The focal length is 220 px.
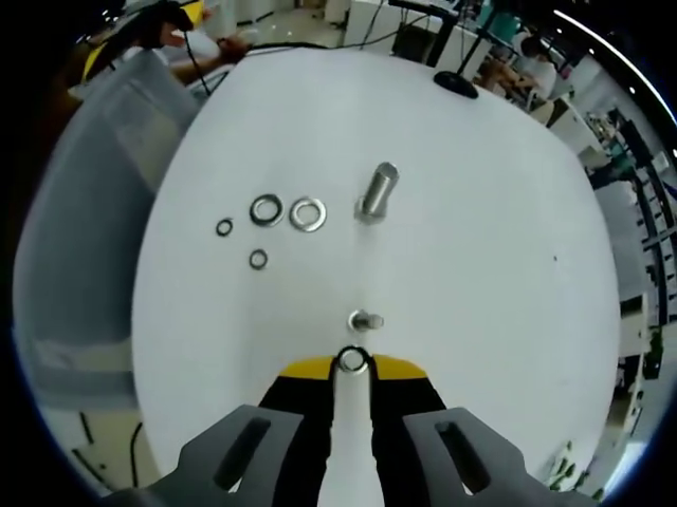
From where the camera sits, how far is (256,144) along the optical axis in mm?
227

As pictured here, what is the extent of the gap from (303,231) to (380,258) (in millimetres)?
75

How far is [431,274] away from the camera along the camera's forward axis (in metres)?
0.208

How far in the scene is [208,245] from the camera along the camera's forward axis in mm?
188

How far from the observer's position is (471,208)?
0.786 feet

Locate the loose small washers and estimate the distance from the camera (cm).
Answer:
[256, 259], 19.0 cm

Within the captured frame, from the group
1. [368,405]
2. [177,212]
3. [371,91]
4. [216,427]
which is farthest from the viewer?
[371,91]

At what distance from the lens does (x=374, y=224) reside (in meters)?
0.214

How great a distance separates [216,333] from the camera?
6.57 inches

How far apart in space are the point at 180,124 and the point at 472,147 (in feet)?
1.481

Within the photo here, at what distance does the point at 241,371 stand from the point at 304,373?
0.376 feet

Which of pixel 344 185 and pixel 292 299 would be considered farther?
pixel 344 185

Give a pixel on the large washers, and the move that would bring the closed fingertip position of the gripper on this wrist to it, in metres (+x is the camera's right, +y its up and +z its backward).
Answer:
[308, 214], offset (-0.039, 0.103, -0.083)

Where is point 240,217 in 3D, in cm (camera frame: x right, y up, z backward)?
(-10.2, 4.0, -20.0)

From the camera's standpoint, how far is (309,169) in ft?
0.734

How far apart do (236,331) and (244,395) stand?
5.9cm

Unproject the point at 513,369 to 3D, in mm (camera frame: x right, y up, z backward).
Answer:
(203, -135, -190)

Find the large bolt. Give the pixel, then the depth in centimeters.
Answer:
[376,192], 17.4 centimeters

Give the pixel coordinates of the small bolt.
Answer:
(365, 320)

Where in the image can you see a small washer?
(351, 360)

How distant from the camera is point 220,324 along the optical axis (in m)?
0.170

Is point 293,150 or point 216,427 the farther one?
point 293,150
